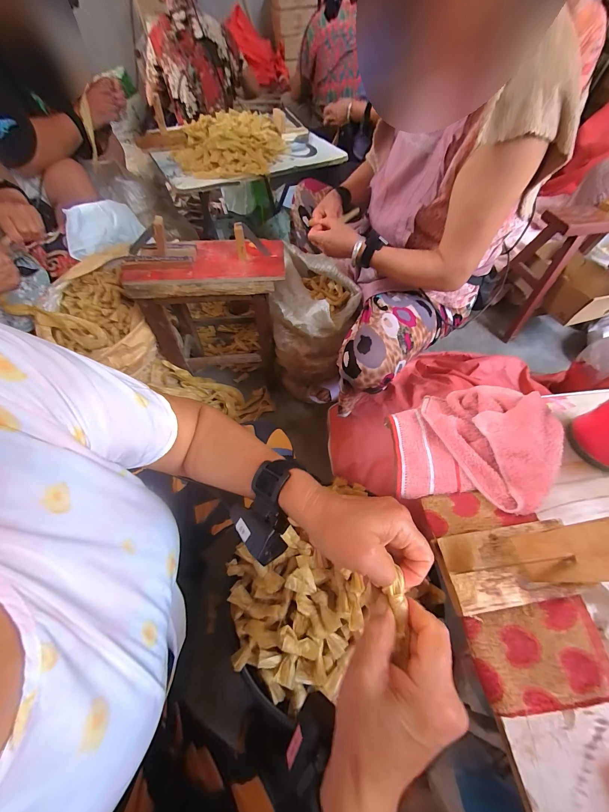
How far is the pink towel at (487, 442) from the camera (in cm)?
38.7
